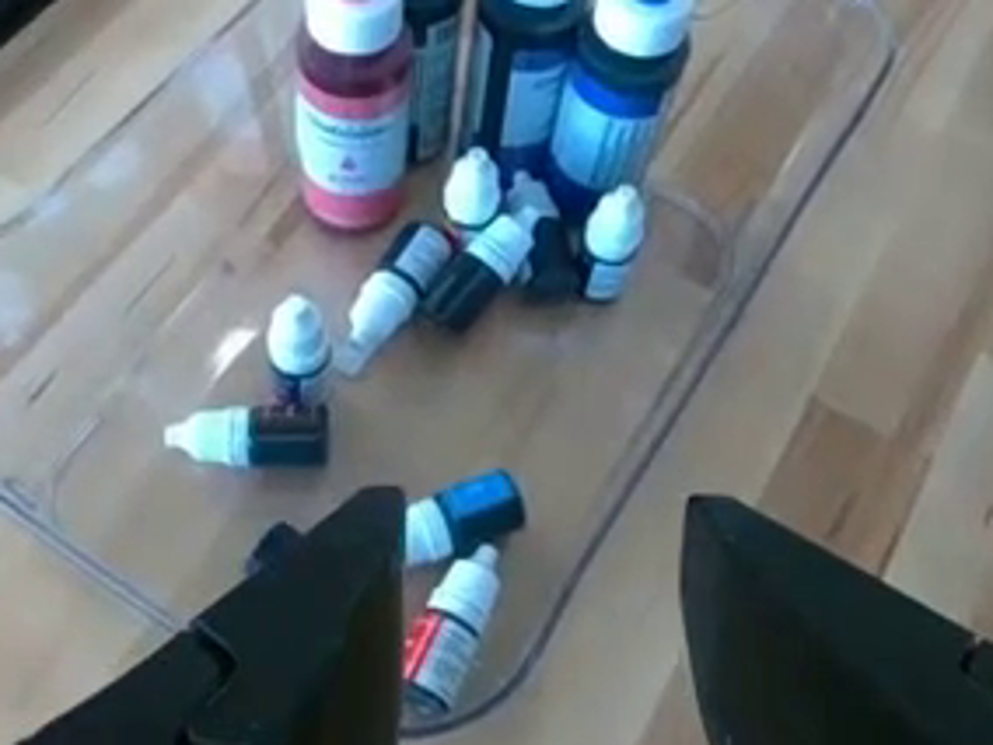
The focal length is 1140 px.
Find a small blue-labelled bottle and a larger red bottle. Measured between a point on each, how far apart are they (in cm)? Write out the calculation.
Small blue-labelled bottle: pixel (631, 68), depth ≈ 33.5 cm
Larger red bottle: pixel (351, 113), depth ≈ 34.1 cm
Gap in the image plane ≈ 8.4 cm
Depth gap = 34.1 − 33.5 = 0.6 cm
Total distance = √(gap in the image plane² + depth gap²) = √(8.4² + 0.6²) = 8.4 cm
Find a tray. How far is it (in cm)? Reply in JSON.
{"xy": [54, 327], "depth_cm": 36.7}
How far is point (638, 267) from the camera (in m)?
0.401
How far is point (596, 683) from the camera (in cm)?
32.5
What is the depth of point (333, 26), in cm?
32.0
